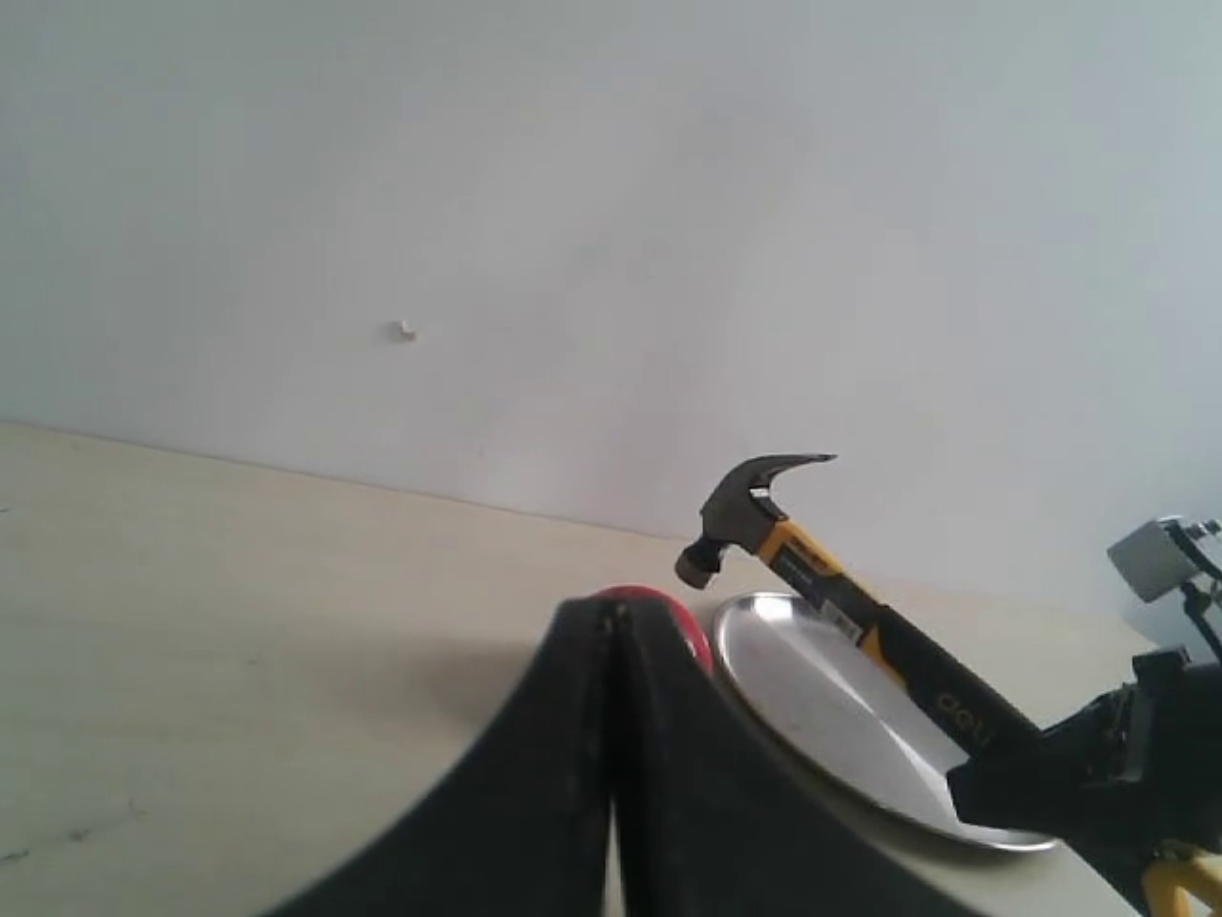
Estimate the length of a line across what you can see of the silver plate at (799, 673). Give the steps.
True size ≈ 23.0 cm
Opposite edges: (727, 604), (977, 845)
Size in the image = √((977 - 727)² + (845 - 604)²) = 347 px
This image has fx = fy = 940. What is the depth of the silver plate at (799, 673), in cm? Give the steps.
Depth = focal length × true size / size in the image = 940 × 23.0 / 347 = 62.3 cm
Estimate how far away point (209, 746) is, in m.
0.426
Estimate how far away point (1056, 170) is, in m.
0.754
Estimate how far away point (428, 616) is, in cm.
58.5
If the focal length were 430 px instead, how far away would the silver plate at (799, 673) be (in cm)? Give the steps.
Depth = focal length × true size / size in the image = 430 × 23.0 / 347 = 28.5 cm
